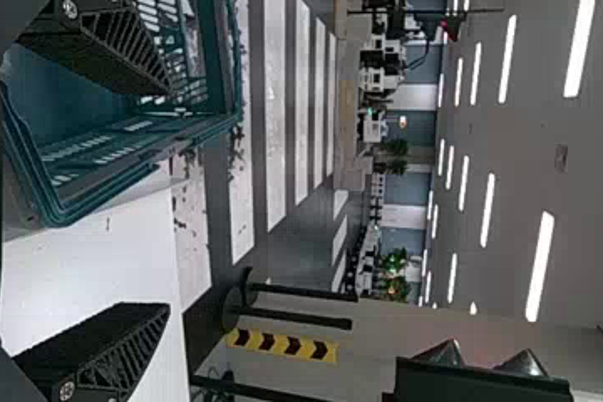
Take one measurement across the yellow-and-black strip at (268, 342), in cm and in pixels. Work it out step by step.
Physical span ≈ 79.5 cm
Opposite edges: (226, 336), (336, 354)
Span in the image = √((336 − 226)² + (354 − 336)²) = 111 px
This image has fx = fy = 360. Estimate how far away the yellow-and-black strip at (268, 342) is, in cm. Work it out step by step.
Distance from the camera = focal length × physical span ÷ span in the image = 360 × 79.5 ÷ 111 = 257.8 cm
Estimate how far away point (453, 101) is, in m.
10.524
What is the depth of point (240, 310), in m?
2.562
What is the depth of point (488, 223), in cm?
599.1
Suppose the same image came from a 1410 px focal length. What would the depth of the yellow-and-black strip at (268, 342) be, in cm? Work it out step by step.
Distance from the camera = focal length × physical span ÷ span in the image = 1410 × 79.5 ÷ 111 = 1009.9 cm
